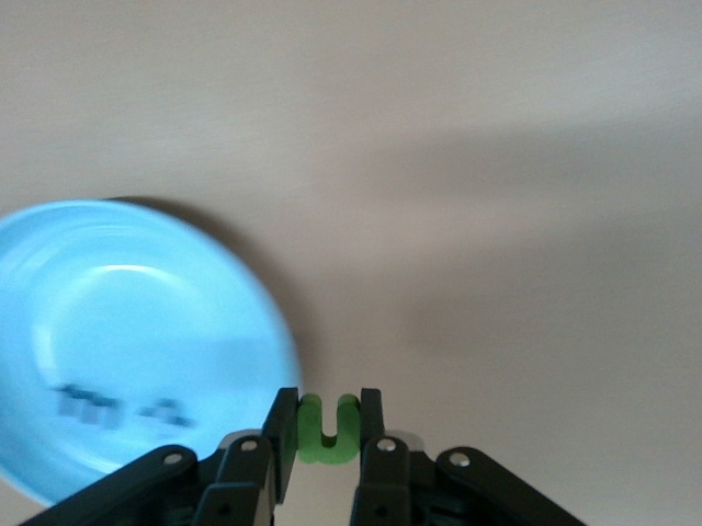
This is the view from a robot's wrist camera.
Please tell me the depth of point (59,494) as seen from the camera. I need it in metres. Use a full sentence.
The camera sees point (59,494) at a depth of 0.258 m.
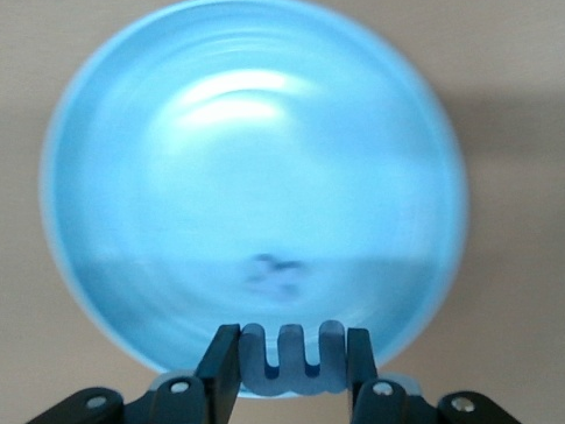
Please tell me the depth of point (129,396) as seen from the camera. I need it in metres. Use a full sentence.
The camera sees point (129,396) at a depth of 0.290 m.
